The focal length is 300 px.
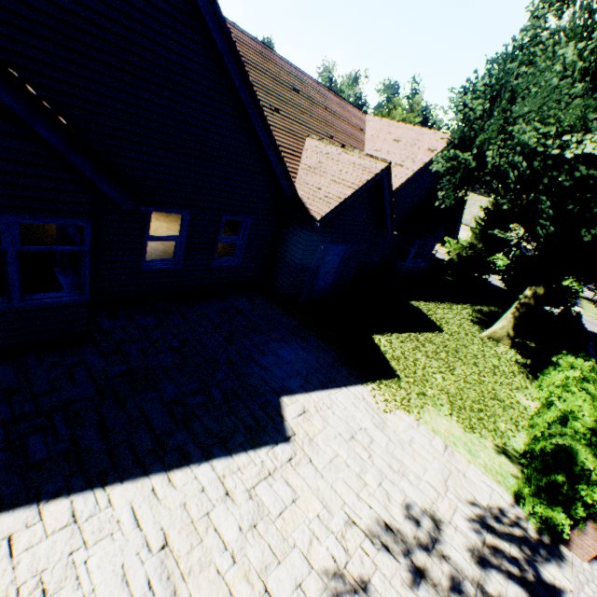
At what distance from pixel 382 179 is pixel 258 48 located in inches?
280

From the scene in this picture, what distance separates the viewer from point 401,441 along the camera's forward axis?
6.58m

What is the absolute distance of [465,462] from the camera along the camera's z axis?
6668 mm

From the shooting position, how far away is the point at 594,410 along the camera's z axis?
7035 millimetres

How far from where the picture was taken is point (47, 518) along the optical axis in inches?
141

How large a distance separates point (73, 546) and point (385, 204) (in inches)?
448

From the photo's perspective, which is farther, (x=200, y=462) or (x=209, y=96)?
(x=209, y=96)

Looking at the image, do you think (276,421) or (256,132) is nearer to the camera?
(276,421)

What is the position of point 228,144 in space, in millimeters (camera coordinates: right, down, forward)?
(-1736, -3806, 7359)

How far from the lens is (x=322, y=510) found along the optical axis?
15.5ft

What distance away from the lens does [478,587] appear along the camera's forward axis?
4484 millimetres

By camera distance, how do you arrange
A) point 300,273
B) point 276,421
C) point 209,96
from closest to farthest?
point 276,421, point 209,96, point 300,273

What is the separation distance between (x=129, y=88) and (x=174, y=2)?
1.69 m

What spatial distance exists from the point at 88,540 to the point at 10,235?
4.36m

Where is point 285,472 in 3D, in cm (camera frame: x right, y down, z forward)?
(-21, 296, 508)

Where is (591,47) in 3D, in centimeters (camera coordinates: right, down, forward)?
(822, -705, 837)

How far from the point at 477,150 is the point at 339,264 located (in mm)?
7083

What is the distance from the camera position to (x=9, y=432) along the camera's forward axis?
4.26 meters

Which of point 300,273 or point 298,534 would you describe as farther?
point 300,273

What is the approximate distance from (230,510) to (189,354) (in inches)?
134

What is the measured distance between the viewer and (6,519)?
11.4 ft

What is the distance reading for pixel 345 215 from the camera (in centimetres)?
1042

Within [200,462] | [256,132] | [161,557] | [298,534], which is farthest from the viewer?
[256,132]
